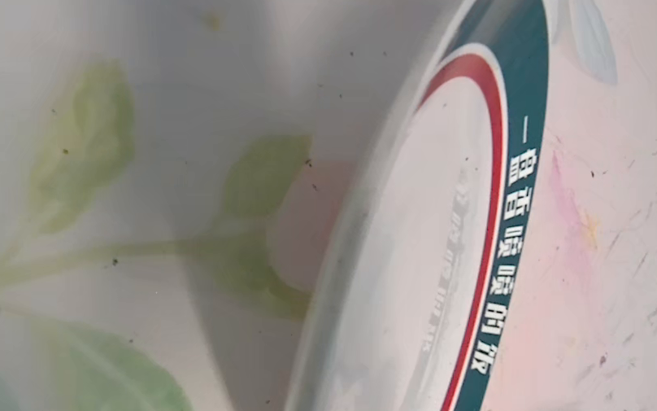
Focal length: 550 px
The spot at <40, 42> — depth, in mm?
approx. 125mm
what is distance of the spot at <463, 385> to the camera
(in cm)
approx. 22cm
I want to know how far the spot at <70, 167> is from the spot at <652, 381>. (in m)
approx. 0.35m
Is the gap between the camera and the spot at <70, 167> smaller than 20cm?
yes
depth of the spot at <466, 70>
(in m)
approx. 0.16m
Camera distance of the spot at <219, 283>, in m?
approx. 0.15m
